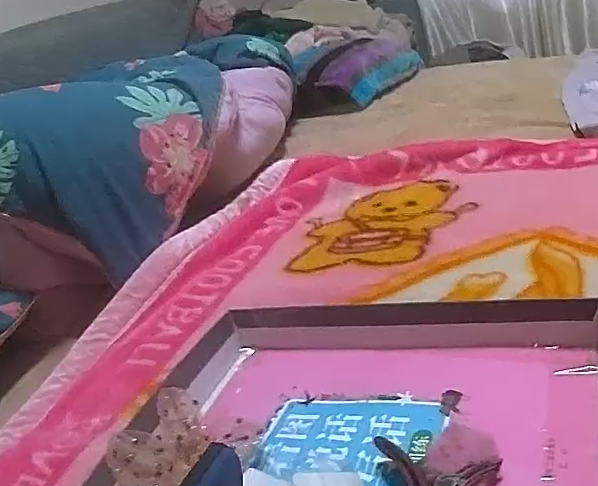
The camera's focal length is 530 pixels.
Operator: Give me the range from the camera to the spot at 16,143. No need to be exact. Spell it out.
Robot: Five hundred sixty-five millimetres
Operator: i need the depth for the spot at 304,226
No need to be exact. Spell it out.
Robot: Six hundred seventy-four millimetres
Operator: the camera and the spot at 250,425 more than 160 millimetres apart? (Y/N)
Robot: Y
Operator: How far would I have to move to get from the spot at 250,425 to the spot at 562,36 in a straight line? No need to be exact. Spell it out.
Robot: Two thousand six hundred forty-two millimetres
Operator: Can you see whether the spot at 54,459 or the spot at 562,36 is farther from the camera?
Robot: The spot at 562,36
